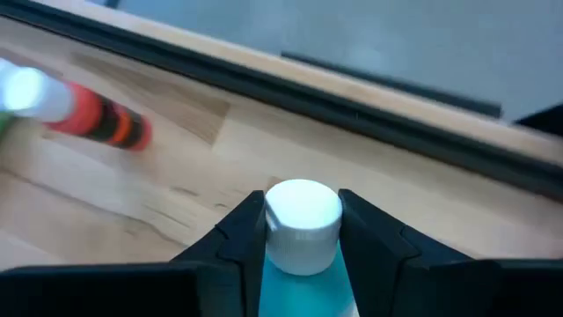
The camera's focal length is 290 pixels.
Along its longest axis, how long is the white cap located at (303, 205)? Tell me briefly.
Around 3.2 centimeters long.
From where this photo was taken, how far away is the white cap located at (303, 205)? Tell me briefly.
That's 9.3 centimeters.
Find the true width of the white cap located at (303, 205). Tell me briefly.
Around 2.2 centimeters across.
